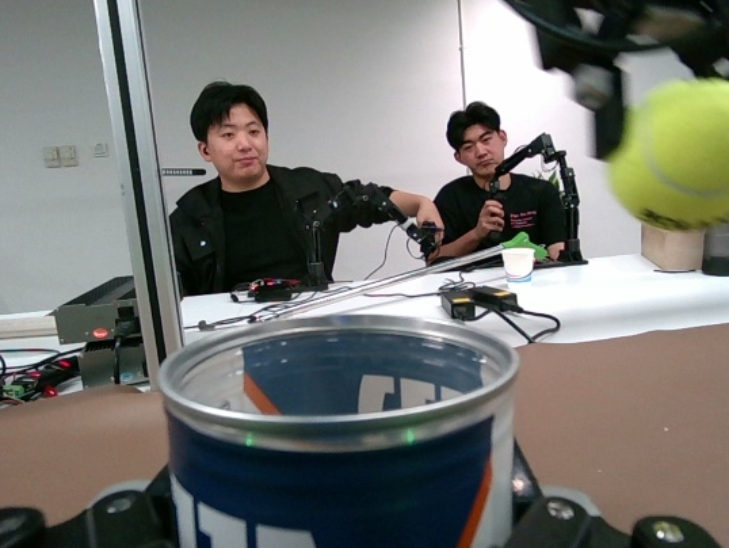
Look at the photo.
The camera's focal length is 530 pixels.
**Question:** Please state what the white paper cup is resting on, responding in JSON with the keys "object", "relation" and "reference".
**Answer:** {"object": "white paper cup", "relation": "on", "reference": "white table"}

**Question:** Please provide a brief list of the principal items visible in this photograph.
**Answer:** Two people, robot arms, tennis ball, open can, paper cup, table, cables

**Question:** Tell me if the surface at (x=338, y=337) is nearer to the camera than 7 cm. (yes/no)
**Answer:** No.

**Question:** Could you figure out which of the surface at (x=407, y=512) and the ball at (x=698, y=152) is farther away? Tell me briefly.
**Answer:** Looks like the ball at (x=698, y=152).

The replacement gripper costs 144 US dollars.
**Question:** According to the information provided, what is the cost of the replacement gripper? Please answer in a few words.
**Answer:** 144 US dollars

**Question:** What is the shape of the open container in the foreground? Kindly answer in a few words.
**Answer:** Cylindrical, with a round rim

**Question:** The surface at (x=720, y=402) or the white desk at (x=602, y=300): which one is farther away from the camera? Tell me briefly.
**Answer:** The white desk at (x=602, y=300) is more distant.

